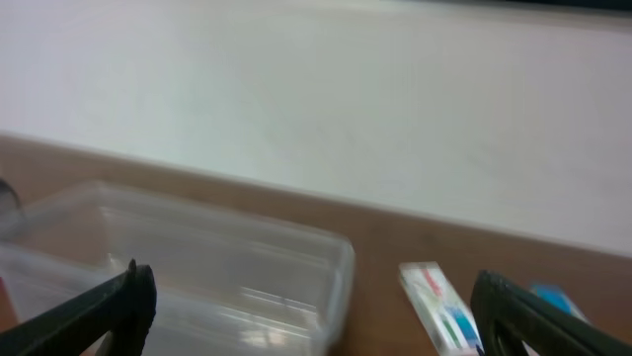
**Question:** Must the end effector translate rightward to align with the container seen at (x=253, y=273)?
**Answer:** Nope

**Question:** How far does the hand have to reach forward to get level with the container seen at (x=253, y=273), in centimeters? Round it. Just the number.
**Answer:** 21

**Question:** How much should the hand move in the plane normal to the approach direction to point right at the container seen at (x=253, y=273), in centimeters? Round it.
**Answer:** left 7, then down 18

